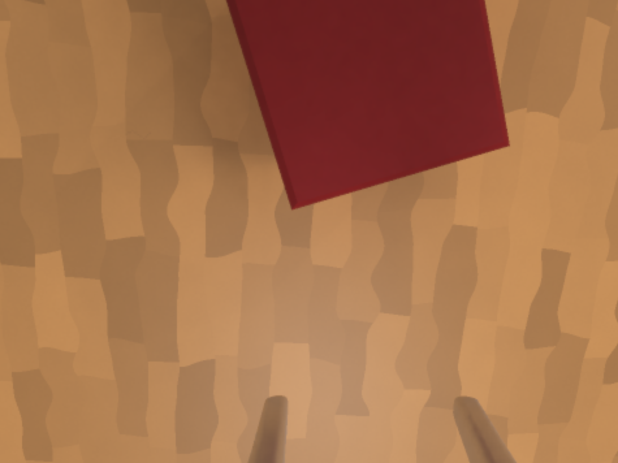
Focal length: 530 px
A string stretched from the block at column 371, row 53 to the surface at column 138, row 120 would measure 61 millimetres.
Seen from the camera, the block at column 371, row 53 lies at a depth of 80 millimetres.
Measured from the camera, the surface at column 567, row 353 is 146 millimetres away.
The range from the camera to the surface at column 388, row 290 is 136 millimetres.
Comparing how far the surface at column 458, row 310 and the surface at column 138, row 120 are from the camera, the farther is the surface at column 458, row 310.
